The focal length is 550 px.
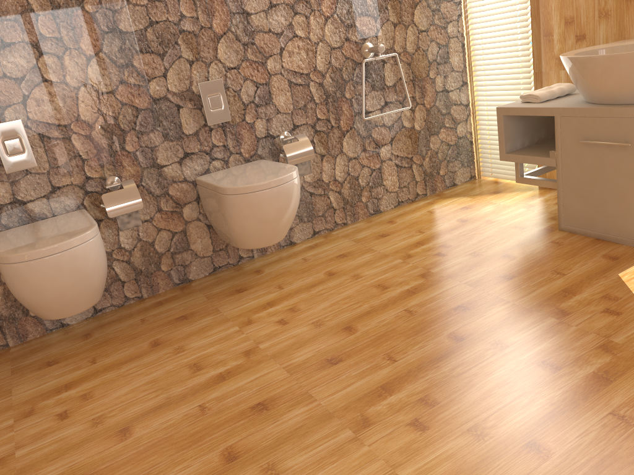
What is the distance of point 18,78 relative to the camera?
7.24 ft

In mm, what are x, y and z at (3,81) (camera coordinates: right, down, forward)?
(-1246, -619, 2182)

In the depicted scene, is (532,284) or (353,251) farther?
(353,251)

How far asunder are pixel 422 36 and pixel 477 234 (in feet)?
4.04

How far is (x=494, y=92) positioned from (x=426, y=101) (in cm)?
42

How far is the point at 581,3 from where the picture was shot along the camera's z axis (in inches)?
104

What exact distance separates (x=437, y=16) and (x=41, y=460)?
2890 mm

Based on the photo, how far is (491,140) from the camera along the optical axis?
3.44m

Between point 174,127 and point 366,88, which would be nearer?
point 174,127

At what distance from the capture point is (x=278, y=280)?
8.50 ft

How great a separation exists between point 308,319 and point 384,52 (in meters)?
1.65

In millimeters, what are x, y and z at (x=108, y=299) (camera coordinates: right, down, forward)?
(-974, 290, 2560)

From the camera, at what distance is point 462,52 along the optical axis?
10.8ft

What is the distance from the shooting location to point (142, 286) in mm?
2629

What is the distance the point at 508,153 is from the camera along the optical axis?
2.70m

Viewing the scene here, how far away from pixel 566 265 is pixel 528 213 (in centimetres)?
67

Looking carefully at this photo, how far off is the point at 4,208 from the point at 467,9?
8.84ft

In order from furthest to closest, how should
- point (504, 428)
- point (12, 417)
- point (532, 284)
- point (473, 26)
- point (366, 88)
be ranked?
point (473, 26), point (366, 88), point (532, 284), point (12, 417), point (504, 428)

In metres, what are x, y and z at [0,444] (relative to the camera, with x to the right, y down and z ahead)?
(-1.00, 0.66, 1.74)

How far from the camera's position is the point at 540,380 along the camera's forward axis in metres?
1.57

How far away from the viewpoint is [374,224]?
310 centimetres

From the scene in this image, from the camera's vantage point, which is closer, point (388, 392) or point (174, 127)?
point (388, 392)

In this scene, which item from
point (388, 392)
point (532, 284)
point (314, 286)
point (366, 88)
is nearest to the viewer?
point (388, 392)
